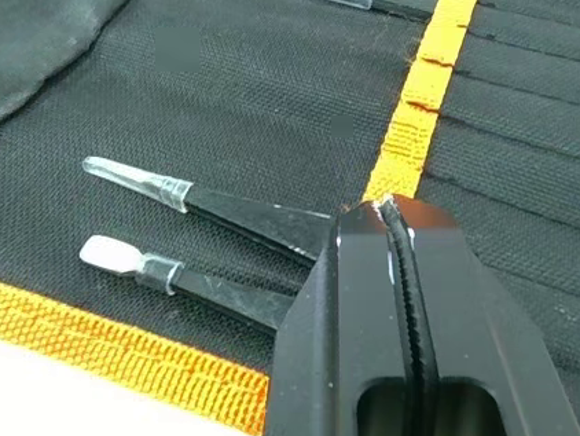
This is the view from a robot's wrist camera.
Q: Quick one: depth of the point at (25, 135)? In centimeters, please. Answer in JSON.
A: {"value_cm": 12.6}
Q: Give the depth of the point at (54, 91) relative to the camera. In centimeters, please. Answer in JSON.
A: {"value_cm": 13.5}
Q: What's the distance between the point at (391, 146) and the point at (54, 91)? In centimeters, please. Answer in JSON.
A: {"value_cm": 8.3}
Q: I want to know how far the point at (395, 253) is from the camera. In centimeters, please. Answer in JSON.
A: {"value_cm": 7.6}
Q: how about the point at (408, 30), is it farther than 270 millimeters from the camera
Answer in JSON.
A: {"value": false}
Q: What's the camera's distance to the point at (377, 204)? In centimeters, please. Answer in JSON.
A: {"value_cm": 9.9}
